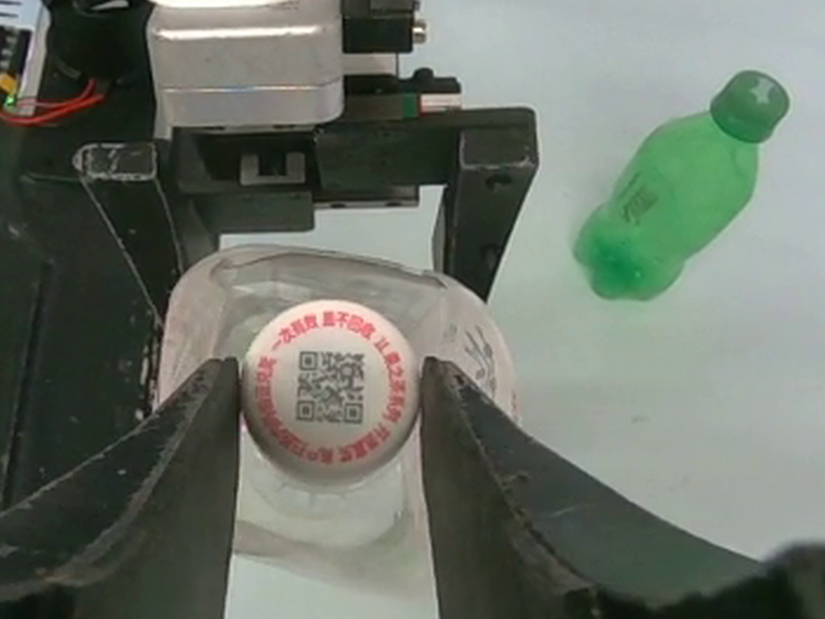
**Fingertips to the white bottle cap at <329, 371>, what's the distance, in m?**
0.003 metres

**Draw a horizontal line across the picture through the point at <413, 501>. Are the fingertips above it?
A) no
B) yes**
B

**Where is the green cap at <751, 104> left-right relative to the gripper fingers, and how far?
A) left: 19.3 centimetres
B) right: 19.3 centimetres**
B

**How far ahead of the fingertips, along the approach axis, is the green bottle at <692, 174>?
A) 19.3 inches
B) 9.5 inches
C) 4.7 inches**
B

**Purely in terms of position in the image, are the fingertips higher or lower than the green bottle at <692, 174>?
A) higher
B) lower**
B

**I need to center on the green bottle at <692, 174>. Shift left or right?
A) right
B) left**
A

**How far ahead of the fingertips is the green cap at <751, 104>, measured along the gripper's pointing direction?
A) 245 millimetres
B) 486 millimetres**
A

